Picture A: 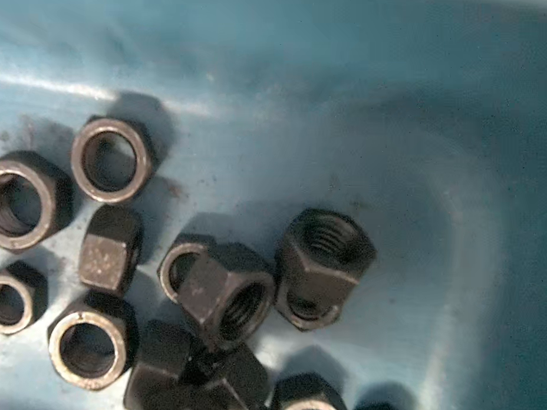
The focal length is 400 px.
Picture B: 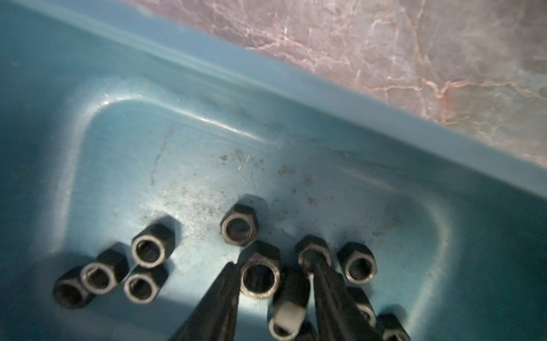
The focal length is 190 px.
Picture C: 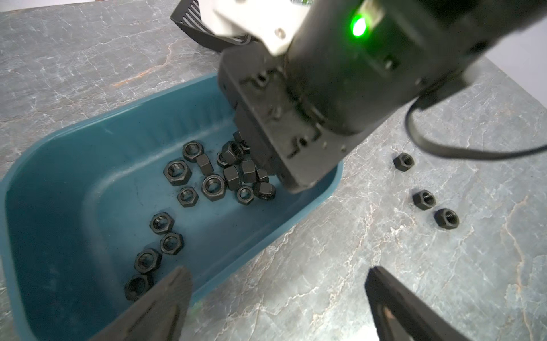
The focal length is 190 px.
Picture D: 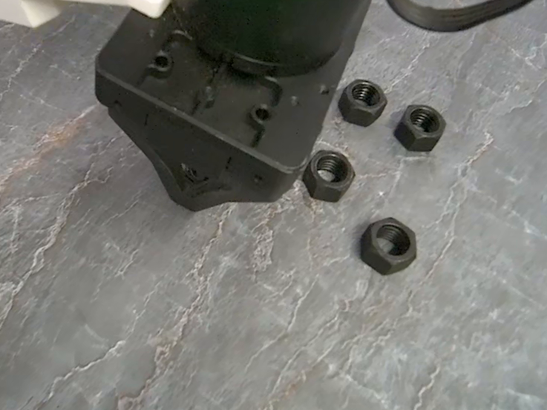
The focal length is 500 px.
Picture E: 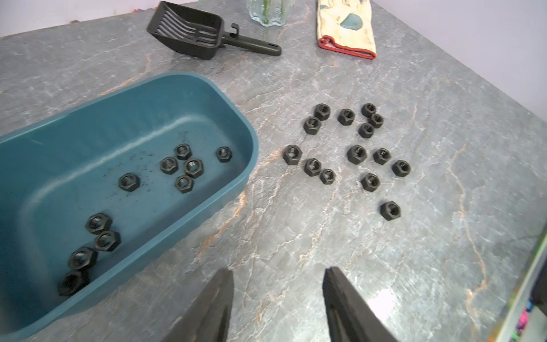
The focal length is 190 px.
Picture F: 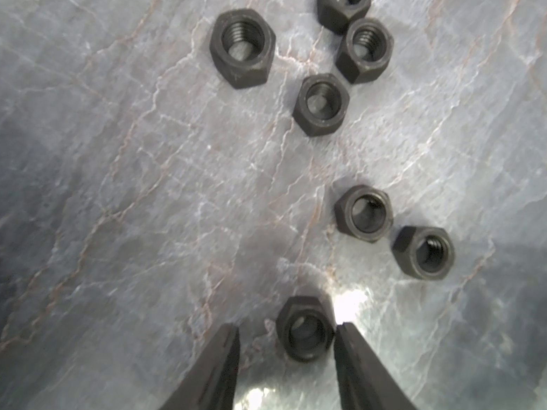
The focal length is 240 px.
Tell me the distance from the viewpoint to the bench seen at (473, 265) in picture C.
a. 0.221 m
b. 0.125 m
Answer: a. 0.221 m
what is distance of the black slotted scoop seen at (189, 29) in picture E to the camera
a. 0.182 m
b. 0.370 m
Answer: b. 0.370 m
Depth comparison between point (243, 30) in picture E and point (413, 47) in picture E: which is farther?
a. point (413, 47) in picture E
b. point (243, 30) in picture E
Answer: a. point (413, 47) in picture E
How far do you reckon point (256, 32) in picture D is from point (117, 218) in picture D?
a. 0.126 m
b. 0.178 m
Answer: a. 0.126 m
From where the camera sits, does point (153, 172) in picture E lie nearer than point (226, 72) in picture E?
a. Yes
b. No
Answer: a. Yes
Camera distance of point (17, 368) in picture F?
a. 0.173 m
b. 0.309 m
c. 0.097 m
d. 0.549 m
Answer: c. 0.097 m
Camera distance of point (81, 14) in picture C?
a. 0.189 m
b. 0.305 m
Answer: b. 0.305 m
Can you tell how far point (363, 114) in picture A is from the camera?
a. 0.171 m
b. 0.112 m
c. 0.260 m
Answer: b. 0.112 m
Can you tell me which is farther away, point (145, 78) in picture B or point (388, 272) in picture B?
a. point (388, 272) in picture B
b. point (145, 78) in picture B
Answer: a. point (388, 272) in picture B
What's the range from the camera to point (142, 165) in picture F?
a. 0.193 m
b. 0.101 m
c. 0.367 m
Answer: b. 0.101 m
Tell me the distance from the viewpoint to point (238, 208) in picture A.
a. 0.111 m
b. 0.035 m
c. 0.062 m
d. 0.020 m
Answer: a. 0.111 m
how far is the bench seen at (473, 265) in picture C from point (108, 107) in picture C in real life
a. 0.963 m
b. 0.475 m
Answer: b. 0.475 m
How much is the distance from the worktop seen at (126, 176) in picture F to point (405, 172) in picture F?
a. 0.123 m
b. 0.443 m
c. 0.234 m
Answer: a. 0.123 m
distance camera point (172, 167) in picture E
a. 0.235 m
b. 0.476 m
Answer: a. 0.235 m
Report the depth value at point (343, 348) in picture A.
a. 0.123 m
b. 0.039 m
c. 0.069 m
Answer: a. 0.123 m
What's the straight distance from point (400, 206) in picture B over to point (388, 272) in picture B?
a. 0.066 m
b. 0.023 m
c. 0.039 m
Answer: c. 0.039 m
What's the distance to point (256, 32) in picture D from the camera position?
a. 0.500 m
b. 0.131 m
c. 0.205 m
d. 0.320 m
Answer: b. 0.131 m
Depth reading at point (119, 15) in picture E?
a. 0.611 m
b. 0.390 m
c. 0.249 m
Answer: b. 0.390 m
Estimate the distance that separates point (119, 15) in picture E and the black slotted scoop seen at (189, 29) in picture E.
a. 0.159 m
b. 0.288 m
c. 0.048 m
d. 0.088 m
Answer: a. 0.159 m
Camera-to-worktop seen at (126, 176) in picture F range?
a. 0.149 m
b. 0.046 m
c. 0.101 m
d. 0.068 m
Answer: c. 0.101 m
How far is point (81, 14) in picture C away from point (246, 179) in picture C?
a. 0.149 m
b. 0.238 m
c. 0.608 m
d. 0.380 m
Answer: d. 0.380 m
